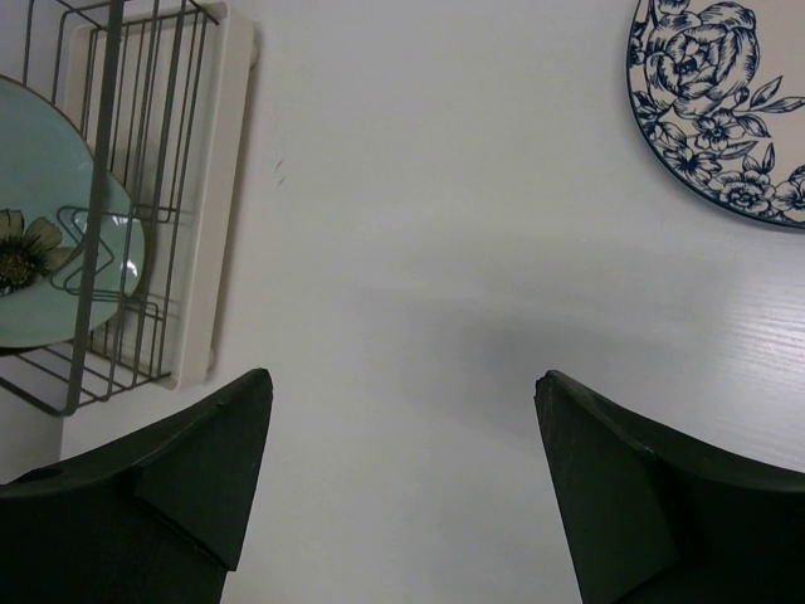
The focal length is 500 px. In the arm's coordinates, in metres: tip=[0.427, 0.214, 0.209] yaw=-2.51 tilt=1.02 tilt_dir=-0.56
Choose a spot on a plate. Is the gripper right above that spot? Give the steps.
Plate: pixel (717, 74)
Going straight down, the gripper lands at: (573, 355)
Gap right in the image ≈ 0.091 m
Gap up in the image ≈ 0.166 m
Image right, in the arm's axes = (cos(yaw), sin(yaw)) = (cos(-2.51), sin(-2.51)) = (-0.807, -0.590)
Image up, in the arm's axes = (-sin(yaw), cos(yaw)) = (0.590, -0.807)
Move = gap right * image right + gap up * image up = 0.091 * (-0.807, -0.590) + 0.166 * (0.590, -0.807) = (0.025, -0.188) m
Target = tip + move = (0.427, 0.214) + (0.025, -0.188) = (0.452, 0.026) m
Distance to move = sqrt(0.025^2 + (-0.188)^2) = 0.190 m
Lined up (within 0.02 m)? 0.190 >= 0.02, so no
